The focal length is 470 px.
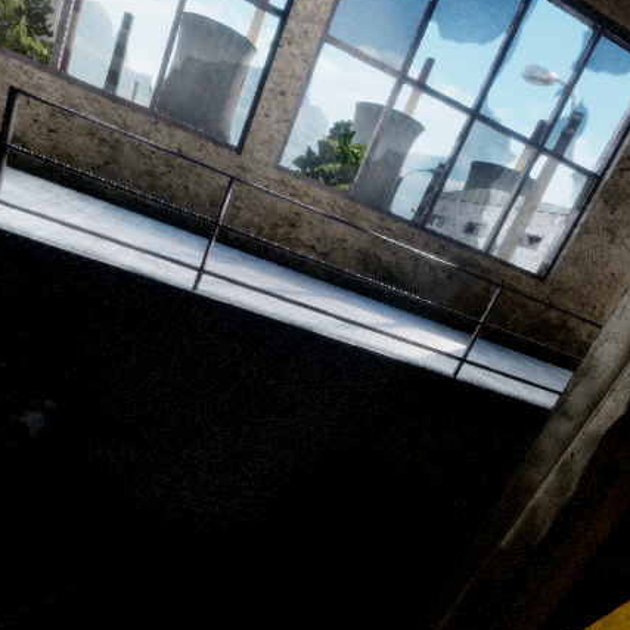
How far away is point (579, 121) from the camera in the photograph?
10.8 m

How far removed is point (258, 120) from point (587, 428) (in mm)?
3884

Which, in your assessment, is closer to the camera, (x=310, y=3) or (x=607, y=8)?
(x=310, y=3)

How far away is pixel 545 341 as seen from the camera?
654 centimetres

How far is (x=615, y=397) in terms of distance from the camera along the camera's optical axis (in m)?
3.06

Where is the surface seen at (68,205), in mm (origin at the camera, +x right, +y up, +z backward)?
(-1978, 864, -3635)

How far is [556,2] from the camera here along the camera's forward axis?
17.7 feet

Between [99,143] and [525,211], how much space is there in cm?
944

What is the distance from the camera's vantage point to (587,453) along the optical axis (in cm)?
309

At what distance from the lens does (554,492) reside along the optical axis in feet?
10.5

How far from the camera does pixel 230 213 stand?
500 centimetres

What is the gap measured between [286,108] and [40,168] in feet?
8.15

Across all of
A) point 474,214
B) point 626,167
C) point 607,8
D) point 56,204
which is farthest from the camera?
point 474,214

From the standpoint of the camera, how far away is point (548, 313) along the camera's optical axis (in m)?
6.41

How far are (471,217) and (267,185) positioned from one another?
40520 mm

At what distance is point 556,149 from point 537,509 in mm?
9751

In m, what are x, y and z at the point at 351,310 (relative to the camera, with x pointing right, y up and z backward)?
(0.30, 0.02, -4.28)

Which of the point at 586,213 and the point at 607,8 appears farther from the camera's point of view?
the point at 586,213

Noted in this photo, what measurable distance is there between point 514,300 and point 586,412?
321 cm

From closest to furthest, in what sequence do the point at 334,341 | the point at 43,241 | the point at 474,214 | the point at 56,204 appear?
the point at 43,241 < the point at 334,341 < the point at 56,204 < the point at 474,214

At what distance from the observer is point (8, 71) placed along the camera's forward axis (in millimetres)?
4118

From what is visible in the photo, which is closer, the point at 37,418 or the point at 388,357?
the point at 388,357

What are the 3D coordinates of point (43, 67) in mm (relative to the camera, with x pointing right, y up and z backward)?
(-2510, 2267, -4240)
